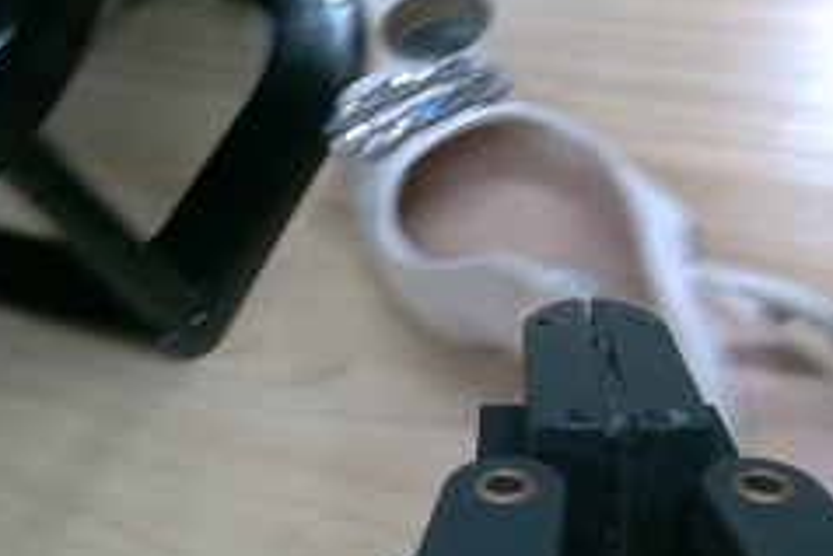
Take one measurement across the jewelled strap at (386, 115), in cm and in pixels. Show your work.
Actual size ≈ 5.7 cm
Opposite edges: (330, 143), (490, 65)
Size in pixels = √((490 - 330)² + (143 - 65)²) = 178 px
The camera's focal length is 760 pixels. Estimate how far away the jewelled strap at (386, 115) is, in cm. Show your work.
Distance = focal length · actual size / size in pixels = 760 · 5.7 / 178 = 24.3 cm
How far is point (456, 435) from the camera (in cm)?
22.3
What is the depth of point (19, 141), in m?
0.175
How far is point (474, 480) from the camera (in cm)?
7.5
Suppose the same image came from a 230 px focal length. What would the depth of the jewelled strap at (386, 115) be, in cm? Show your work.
Distance = focal length · actual size / size in pixels = 230 · 5.7 / 178 = 7.4 cm
